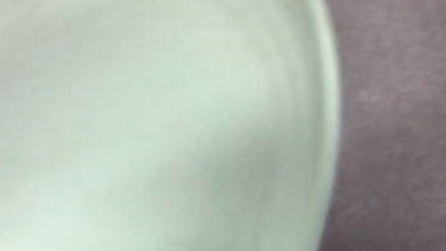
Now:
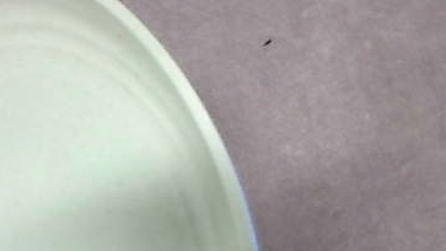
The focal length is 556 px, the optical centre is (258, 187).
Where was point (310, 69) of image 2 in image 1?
[384, 8]
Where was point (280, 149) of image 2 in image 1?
[357, 95]
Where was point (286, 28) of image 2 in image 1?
out of view
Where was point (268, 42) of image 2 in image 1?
out of view
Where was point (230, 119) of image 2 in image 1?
hidden
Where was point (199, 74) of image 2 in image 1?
hidden
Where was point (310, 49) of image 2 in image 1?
out of view
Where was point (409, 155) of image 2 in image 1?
out of view
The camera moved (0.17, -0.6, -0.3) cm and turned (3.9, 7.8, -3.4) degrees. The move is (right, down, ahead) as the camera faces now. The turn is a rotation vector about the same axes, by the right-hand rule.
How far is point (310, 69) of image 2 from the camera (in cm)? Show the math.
Match in image 1: (384, 8)
Lens distortion: small
Corrected for the turn = (384, 8) rotated by (-3.9, -7.8, 3.4) degrees = (314, 58)
Shift in y = 58 - 69 = -11 px
Pixels from centre = 58 - 187 = -129 px
Depth = (focal length × move down - pixels from centre × move ahead) / shift = (556 × (-0.6) - (-129) × (-0.3)) / (-11) = (-333.6 - 38.7) / (-11) = -372.3 / (-11) = 33.8 cm
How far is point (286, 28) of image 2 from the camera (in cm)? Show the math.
Match in image 1: out of view, so can't triangulate
Depth ≈ 35.9 cm
